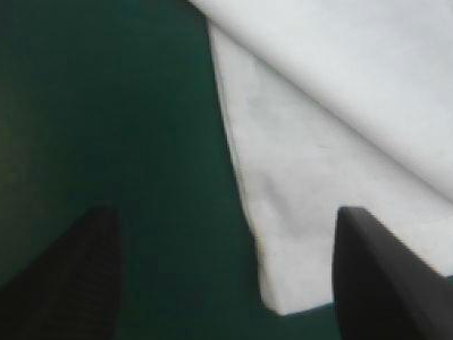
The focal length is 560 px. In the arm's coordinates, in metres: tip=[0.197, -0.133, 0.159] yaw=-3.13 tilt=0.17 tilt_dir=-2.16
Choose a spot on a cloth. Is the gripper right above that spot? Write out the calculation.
Cloth: pixel (395, 1)
Where the gripper would land: (206, 137)
Error right in the picture: about 0.070 m
Error up in the picture: about 0.045 m
Picture right, in the arm's axes = (cos(yaw), sin(yaw)) = (cos(-3.13), sin(-3.13)) = (-1.000, -0.012)
Picture up, in the arm's axes = (-sin(yaw), cos(yaw)) = (0.012, -1.000)
Move = error right * picture right + error up * picture up = 0.070 * (-1.000, -0.012) + 0.045 * (0.012, -1.000) = (-0.069, -0.046) m
Target = tip + move = (0.197, -0.133) + (-0.069, -0.046) = (0.128, -0.179) m
Distance to move = sqrt((-0.069)^2 + (-0.046)^2) = 0.083 m
Lined up (within 0.02 m)? 0.083 >= 0.02, so no
